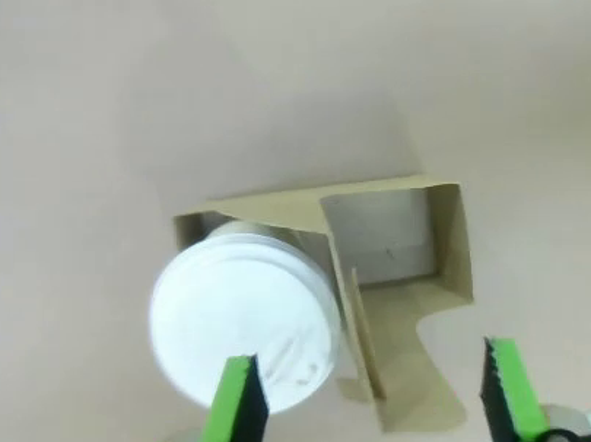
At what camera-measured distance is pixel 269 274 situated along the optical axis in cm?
22.9

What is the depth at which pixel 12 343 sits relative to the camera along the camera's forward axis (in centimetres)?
42.4

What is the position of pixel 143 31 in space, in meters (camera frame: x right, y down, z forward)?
(-0.122, -0.148, 0.390)

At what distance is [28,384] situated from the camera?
42.9 cm

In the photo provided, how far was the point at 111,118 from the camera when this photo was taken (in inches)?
15.72

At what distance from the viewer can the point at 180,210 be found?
0.409m

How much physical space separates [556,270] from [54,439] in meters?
0.484

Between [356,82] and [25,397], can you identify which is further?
[25,397]

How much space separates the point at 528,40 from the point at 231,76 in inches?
9.59

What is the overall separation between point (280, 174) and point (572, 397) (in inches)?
13.39

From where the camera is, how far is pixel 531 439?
9.9cm

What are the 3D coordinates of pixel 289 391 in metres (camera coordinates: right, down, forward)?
(-0.004, 0.080, 0.240)

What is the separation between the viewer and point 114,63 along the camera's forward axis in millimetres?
393

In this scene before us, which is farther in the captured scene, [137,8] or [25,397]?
[25,397]

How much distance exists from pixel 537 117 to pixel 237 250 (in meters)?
0.297

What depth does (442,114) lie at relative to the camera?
0.399 metres

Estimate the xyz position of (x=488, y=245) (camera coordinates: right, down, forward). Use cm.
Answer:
(15.7, 2.0, 41.3)

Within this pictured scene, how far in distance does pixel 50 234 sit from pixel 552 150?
0.424 metres

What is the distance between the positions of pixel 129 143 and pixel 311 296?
0.788 ft

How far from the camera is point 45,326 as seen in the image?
16.61 inches
